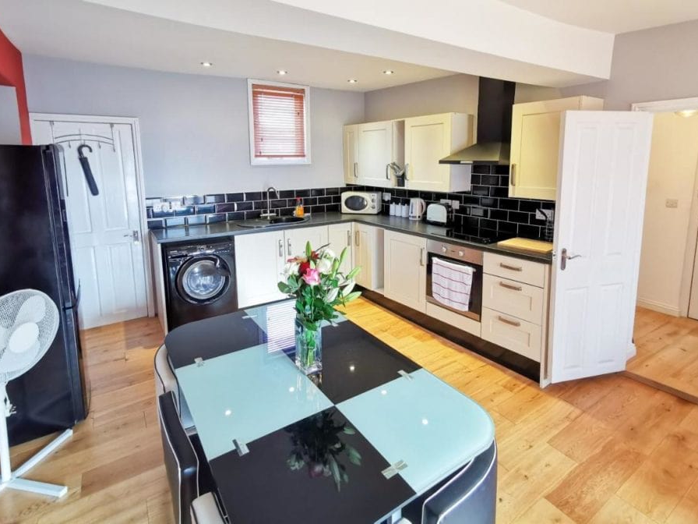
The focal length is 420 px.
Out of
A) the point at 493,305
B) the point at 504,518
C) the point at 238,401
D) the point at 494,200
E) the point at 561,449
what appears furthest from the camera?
the point at 494,200

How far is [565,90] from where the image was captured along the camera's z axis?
3.26m

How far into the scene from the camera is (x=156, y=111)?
3.97m

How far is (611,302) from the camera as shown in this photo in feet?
9.82

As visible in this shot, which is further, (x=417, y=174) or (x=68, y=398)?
(x=417, y=174)

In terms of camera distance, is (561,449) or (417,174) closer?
(561,449)

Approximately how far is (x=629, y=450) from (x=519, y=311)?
3.43 ft

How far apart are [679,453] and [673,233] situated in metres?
2.52

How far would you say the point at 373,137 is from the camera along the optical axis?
4686 millimetres

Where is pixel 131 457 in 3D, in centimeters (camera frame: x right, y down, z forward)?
(-120, 107, 230)

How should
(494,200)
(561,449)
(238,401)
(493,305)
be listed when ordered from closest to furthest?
(238,401) < (561,449) < (493,305) < (494,200)

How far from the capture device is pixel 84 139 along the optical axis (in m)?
3.69

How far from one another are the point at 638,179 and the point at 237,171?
3.54 m

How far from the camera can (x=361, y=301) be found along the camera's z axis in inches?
189

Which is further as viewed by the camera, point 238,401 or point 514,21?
point 514,21

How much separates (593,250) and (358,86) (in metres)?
3.05

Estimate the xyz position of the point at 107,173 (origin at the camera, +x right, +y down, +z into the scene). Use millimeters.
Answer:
(-2216, -809, 3834)

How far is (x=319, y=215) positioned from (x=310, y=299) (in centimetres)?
340

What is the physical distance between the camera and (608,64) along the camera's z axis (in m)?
3.01

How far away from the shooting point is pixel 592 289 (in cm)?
291

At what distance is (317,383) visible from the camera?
163cm

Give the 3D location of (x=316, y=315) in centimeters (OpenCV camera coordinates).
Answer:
(-13, 21, 167)

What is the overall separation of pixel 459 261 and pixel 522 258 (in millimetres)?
590
